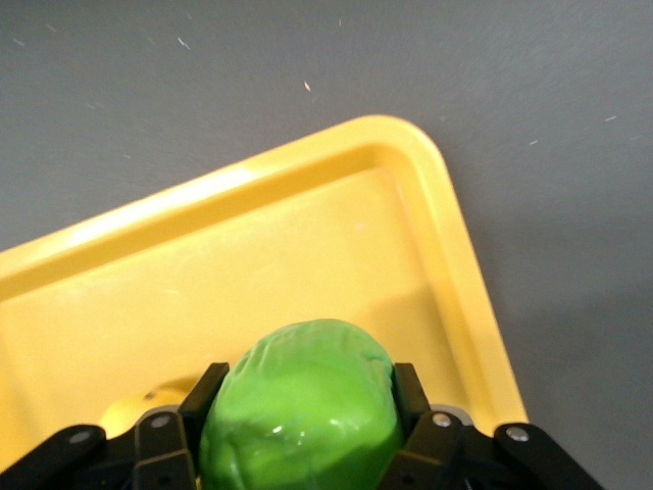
Question: Report the depth value at the tray floor @ x=255, y=265. Measure in meters.
Answer: 0.246 m

Question: What's the distance between the surface at x=534, y=259 and the tray floor @ x=255, y=265 in meters?
Answer: 0.166 m

Question: distance from camera to the surface at x=297, y=164 in meters?
Answer: 0.214 m

Question: Depth reading at the surface at x=148, y=40 in meters?
Answer: 0.240 m

